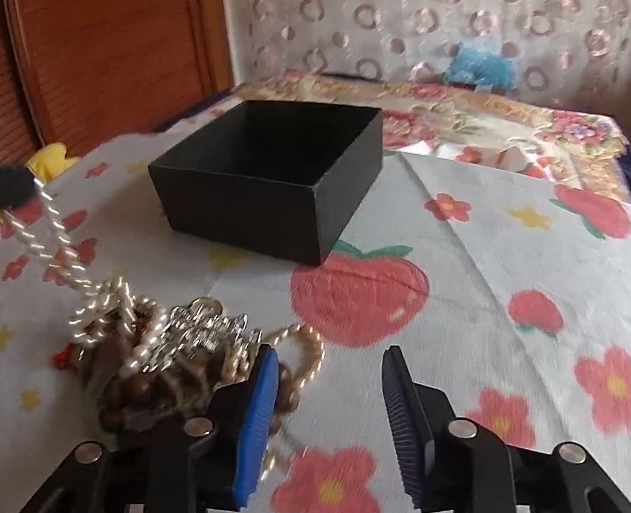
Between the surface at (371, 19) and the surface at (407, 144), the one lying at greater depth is the surface at (371, 19).
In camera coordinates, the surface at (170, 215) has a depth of twenty-six centimetres.
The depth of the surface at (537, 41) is one hundred forty-two centimetres.
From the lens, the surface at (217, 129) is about twenty-eight centimetres away.
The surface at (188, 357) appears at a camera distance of sixteen centimetres.
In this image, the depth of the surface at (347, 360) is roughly eighteen centimetres.
